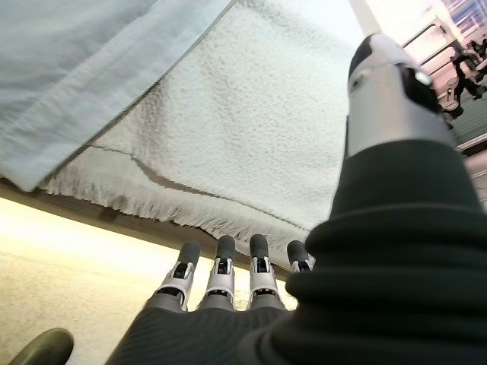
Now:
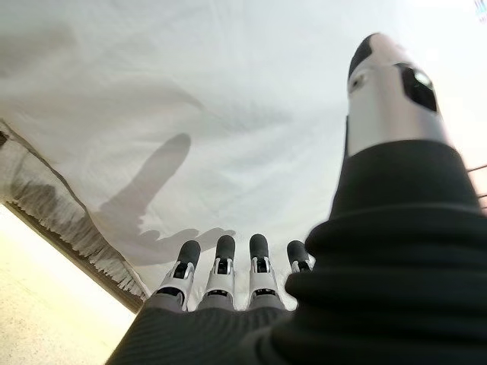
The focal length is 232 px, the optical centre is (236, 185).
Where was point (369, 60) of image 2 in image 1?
on the gripper
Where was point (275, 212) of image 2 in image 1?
[138, 73]
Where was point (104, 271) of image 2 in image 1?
[28, 188]
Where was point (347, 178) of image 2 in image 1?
on the gripper
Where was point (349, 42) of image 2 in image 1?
out of view
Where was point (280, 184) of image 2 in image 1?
[122, 38]
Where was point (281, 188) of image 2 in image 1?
[127, 43]
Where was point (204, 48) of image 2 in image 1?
out of view
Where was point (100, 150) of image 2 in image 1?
out of view
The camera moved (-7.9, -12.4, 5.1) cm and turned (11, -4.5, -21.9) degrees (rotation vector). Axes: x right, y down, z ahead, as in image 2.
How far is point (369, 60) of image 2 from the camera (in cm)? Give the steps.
Match in image 1: it moves with the camera, so can't triangulate
Depth by eye ~ 7.2 cm
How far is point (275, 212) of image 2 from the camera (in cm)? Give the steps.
Match in image 1: (138, 73)
Lens distortion: small
Corrected for the turn = (138, 73) rotated by (-11, 4.5, 21.9) degrees = (201, 103)
Parallax in y = 103 - 212 = -109 px
Pixels from centre = 103 - 185 = -82 px
Depth = (focal length * move down - pixels from centre * move ahead) / parallax = (232 * (-12.4) - (-82) * 5.1) / (-109) = (-2876.8 - (-418.2)) / (-109) = -2458.6 / (-109) = 22.6 cm
